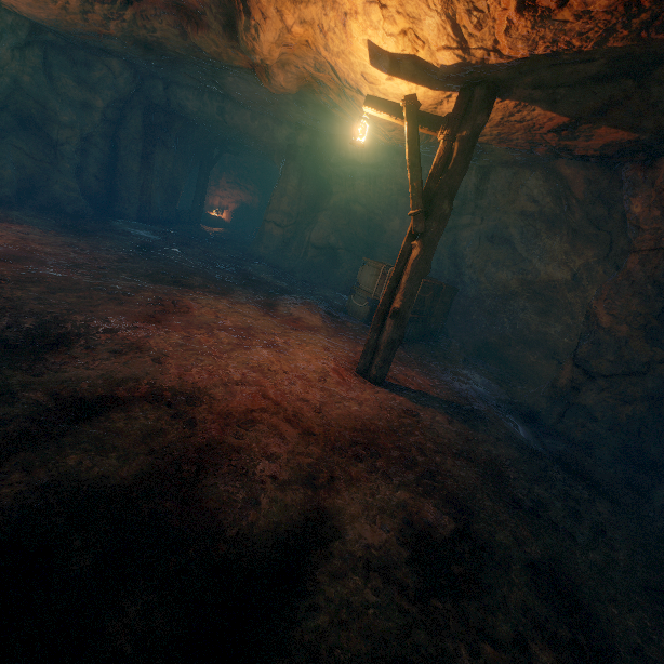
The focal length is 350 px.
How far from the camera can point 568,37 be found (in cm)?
359

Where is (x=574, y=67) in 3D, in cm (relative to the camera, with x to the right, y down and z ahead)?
(294, -320, 418)

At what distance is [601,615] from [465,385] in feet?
14.9

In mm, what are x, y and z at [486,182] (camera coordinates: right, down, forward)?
(4544, -4422, 10200)

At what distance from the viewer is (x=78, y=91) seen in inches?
430

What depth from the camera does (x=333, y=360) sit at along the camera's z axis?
6.21m

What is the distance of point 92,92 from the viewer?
11.2 metres

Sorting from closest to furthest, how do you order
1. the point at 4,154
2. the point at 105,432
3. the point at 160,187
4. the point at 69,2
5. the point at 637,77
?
the point at 105,432, the point at 637,77, the point at 69,2, the point at 4,154, the point at 160,187

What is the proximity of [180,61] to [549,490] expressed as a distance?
12.7m

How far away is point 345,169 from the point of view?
1256 centimetres

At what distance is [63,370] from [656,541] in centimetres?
717

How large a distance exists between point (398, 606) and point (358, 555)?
1.40ft

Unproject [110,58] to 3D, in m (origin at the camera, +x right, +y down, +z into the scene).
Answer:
(-6.79, -8.38, 10.45)

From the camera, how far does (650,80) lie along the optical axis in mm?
4093

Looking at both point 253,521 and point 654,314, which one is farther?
point 654,314

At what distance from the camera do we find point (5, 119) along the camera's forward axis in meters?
10.3

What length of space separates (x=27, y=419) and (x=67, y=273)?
169 inches

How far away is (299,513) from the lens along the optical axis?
2976 mm

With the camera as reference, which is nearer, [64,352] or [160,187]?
[64,352]

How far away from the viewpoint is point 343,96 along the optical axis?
24.1ft

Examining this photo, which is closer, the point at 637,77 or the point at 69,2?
the point at 637,77

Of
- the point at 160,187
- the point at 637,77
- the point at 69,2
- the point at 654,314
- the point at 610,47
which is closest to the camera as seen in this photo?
the point at 610,47

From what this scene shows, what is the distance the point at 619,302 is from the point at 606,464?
9.27 ft
